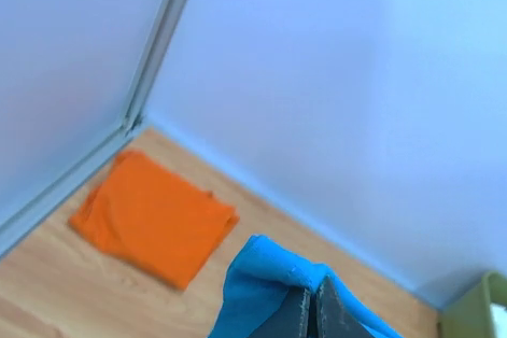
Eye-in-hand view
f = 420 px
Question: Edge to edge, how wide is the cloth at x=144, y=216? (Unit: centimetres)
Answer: Maybe 20.0 cm.

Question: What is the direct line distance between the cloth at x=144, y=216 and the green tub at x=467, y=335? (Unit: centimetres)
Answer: The distance is about 65.3 cm.

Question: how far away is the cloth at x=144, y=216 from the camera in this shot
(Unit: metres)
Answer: 0.666 m.

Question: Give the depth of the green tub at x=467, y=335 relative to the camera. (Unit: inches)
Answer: Looks like 33.5 in.

